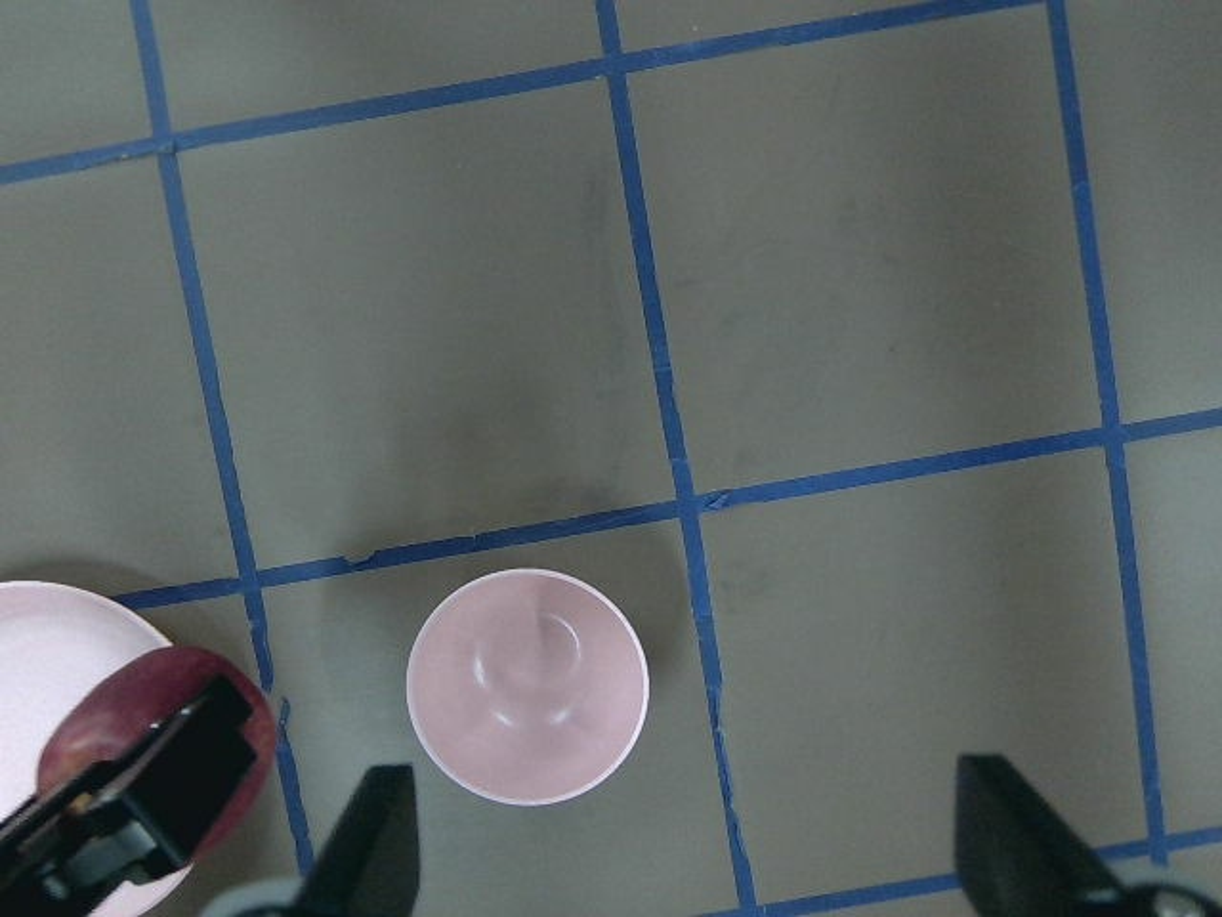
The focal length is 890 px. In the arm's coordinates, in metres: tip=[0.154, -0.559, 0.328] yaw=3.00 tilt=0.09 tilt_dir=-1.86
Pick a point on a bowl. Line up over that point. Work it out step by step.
Bowl: at (527, 673)
Where the gripper would land: (635, 557)
Gap right in the image ~ -0.062 m
Gap up in the image ~ -0.063 m
Image right, in the arm's axes = (cos(yaw), sin(yaw)) = (cos(3.00), sin(3.00)) = (-0.990, 0.141)
Image up, in the arm's axes = (-sin(yaw), cos(yaw)) = (-0.141, -0.990)
Move = gap right * image right + gap up * image up = -0.062 * (-0.990, 0.141) + (-0.063) * (-0.141, -0.990) = (0.070, 0.054) m
Target = tip + move = (0.154, -0.559) + (0.070, 0.054) = (0.224, -0.505) m
Distance to move = sqrt(0.070**2 + 0.054**2) = 0.088 m
Lined up already (within 0.02 m)? 0.088 >= 0.02, so no
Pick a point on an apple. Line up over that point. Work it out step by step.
Apple: at (155, 686)
Where the gripper would land: (635, 557)
Gap right in the image ~ -0.185 m
Gap up in the image ~ -0.025 m
Image right, in the arm's axes = (cos(yaw), sin(yaw)) = (cos(3.00), sin(3.00)) = (-0.990, 0.141)
Image up, in the arm's axes = (-sin(yaw), cos(yaw)) = (-0.141, -0.990)
Move = gap right * image right + gap up * image up = -0.185 * (-0.990, 0.141) + (-0.025) * (-0.141, -0.990) = (0.187, -0.001) m
Target = tip + move = (0.154, -0.559) + (0.187, -0.001) = (0.341, -0.560) m
Distance to move = sqrt(0.187**2 + (-0.001)**2) = 0.187 m
Lined up already (within 0.02 m)? 0.187 >= 0.02, so no
